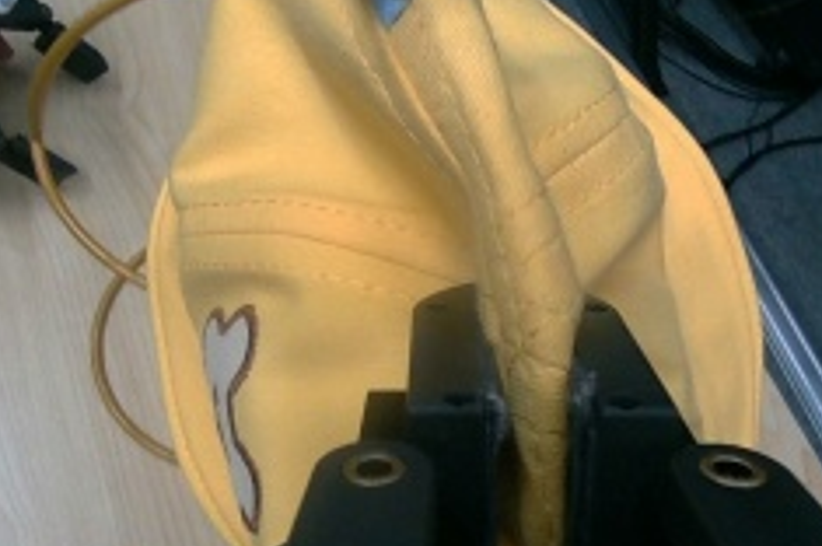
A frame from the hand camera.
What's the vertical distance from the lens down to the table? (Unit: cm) 41.1 centimeters.
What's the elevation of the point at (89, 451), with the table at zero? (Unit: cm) 0.0 centimeters.
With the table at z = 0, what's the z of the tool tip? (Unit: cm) 31.4 centimeters.
